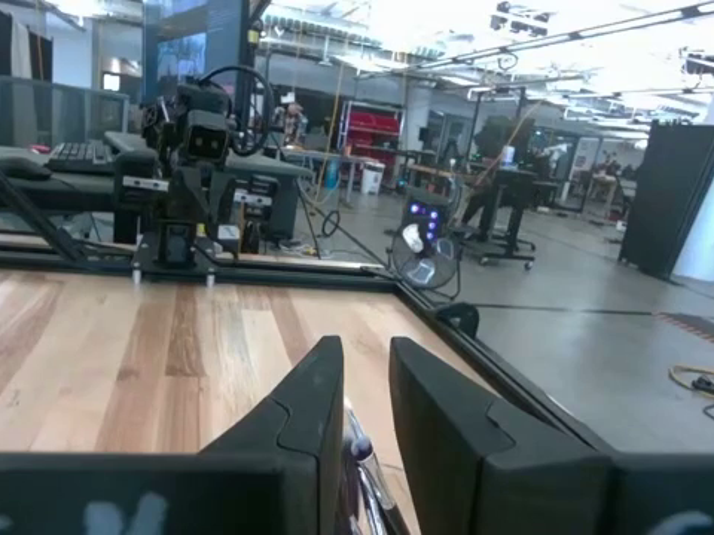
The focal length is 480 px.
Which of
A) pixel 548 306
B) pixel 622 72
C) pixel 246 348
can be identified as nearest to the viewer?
pixel 246 348

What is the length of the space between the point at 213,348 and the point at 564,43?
19.857ft

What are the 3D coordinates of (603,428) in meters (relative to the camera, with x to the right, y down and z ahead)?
(1.109, 0.733, 2.272)

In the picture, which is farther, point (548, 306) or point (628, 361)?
point (548, 306)

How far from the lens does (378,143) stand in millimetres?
5234

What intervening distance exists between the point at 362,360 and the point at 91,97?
9.735ft

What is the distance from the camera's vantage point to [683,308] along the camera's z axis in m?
4.463

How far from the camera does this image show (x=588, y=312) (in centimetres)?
392.6

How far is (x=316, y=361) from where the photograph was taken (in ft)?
0.295

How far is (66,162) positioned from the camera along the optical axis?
1074 mm

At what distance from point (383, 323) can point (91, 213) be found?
28.51 inches

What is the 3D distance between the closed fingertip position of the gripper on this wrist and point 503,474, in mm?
56

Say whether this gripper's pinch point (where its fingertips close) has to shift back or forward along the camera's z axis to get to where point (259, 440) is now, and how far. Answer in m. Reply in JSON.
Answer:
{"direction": "back", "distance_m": 0.049}

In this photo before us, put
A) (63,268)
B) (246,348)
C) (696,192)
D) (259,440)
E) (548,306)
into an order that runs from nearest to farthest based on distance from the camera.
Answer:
(259,440)
(246,348)
(63,268)
(548,306)
(696,192)

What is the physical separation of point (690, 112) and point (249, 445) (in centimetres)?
655.2

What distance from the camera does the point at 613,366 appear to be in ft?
9.812

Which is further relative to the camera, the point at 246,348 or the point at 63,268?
the point at 63,268

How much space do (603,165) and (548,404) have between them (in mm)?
5665

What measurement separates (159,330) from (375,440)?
0.284 meters

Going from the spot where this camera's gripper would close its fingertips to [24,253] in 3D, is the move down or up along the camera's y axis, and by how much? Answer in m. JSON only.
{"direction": "up", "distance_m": 0.039}

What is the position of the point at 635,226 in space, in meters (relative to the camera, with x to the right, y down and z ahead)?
(2.983, -0.439, 5.426)

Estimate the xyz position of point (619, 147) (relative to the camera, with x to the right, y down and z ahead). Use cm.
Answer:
(288.4, -132.3, 556.2)

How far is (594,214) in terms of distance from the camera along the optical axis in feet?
18.482

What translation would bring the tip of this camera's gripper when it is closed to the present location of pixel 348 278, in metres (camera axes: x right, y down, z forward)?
(-0.018, 0.000, 0.724)

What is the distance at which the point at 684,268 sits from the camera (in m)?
5.299

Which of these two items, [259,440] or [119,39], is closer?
[259,440]

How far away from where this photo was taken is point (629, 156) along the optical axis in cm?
552.7
